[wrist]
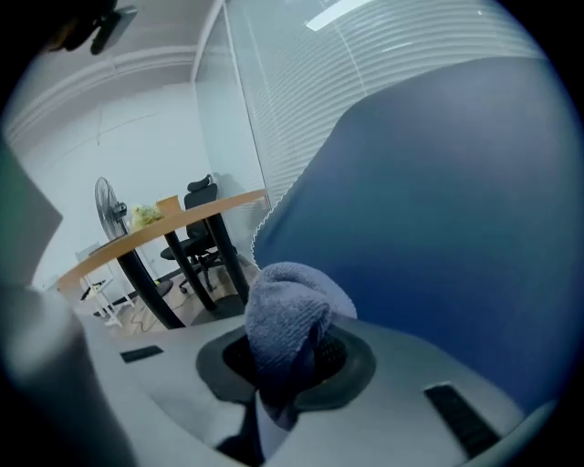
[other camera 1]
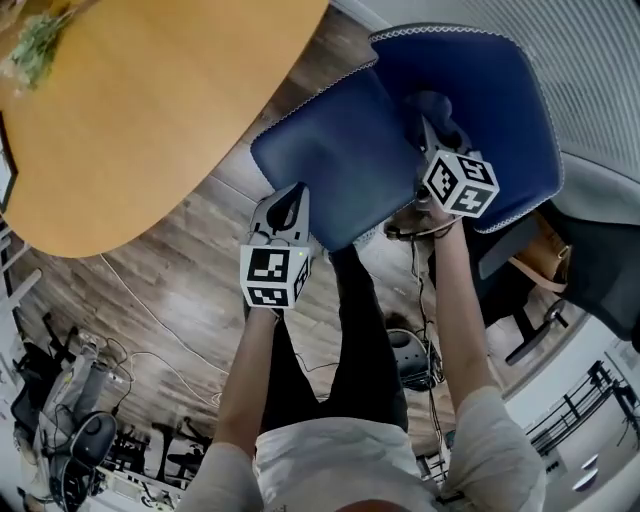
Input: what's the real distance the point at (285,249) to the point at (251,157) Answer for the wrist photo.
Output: approx. 69 cm
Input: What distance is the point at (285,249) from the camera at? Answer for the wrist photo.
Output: approx. 19 cm
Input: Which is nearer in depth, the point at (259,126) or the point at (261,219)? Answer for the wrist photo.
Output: the point at (259,126)
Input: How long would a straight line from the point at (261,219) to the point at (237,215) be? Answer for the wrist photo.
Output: approx. 45 cm
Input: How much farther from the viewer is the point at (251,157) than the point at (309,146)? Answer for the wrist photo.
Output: approx. 27 cm
